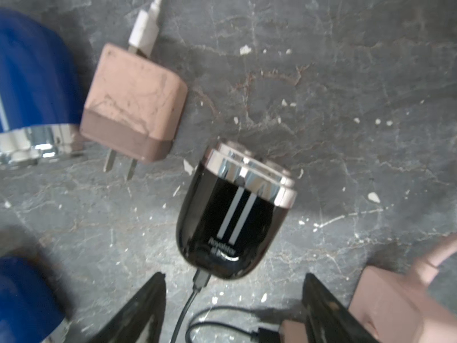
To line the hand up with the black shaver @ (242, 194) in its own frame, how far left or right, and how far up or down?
right by 0.2 centimetres; up by 3.5 centimetres
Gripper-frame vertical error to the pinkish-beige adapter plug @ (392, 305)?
down by 2.9 centimetres
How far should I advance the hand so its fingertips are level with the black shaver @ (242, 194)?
1.9 centimetres
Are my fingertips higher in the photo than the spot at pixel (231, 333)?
yes
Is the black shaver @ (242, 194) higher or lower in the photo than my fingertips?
higher
